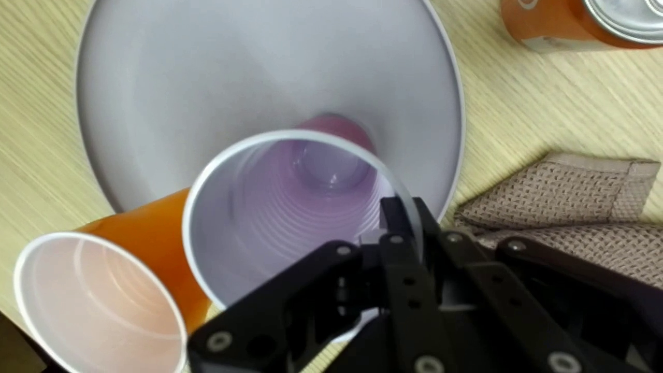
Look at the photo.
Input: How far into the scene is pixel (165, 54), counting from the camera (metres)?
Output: 0.252 m
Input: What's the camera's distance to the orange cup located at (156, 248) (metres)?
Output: 0.173 m
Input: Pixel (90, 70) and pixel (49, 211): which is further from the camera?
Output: Pixel (49, 211)
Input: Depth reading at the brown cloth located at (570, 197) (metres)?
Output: 0.226 m
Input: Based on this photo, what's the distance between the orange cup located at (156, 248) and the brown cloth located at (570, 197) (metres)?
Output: 0.229 m
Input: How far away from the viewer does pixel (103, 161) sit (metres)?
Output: 0.283 m
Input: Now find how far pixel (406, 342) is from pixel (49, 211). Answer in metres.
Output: 0.351 m
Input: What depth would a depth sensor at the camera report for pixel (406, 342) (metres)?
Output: 0.075 m
